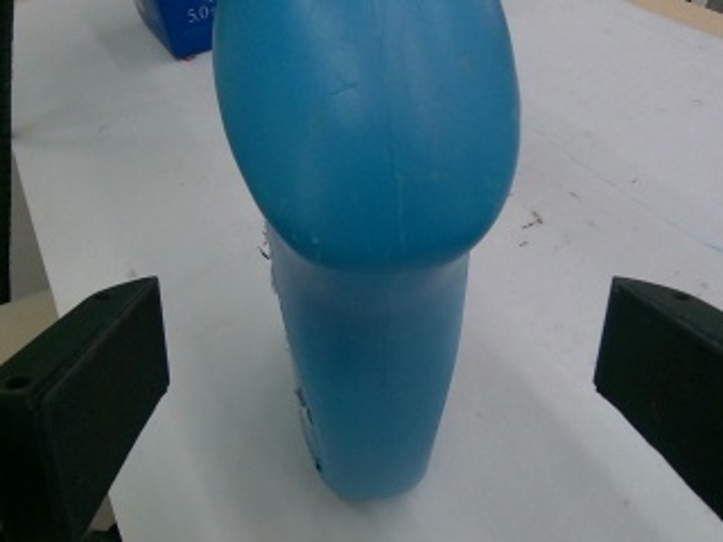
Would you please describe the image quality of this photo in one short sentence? The image is slightly soft and grainy, but the main features are easy to make out.
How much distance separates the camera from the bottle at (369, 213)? 3.0 inches.
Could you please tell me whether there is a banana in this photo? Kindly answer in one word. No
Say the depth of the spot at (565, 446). 7.6 inches.
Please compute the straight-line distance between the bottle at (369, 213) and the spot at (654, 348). 2.2 inches.
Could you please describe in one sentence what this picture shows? A blue plastic bottle-like object stands on a white surface between two black gripper fingers, with part of a dark blue box in the background.
